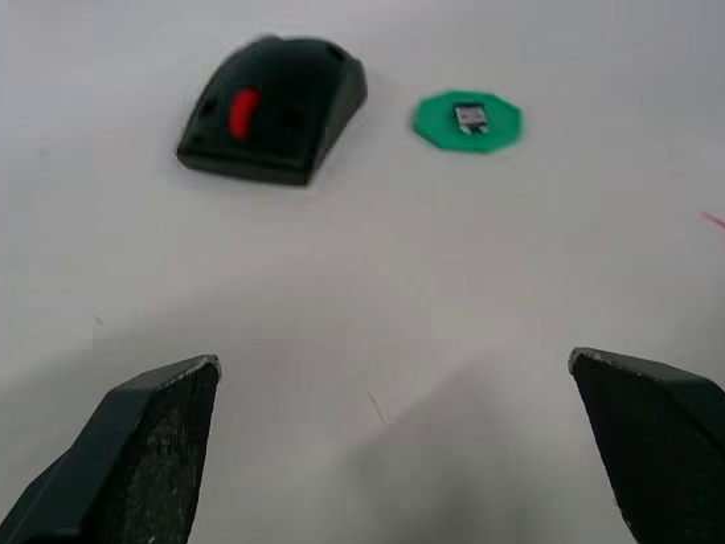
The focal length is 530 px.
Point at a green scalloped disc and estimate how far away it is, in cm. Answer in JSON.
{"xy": [435, 125], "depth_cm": 22.8}
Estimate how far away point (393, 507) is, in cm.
12.9
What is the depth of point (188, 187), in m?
0.229
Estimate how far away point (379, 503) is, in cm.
13.0
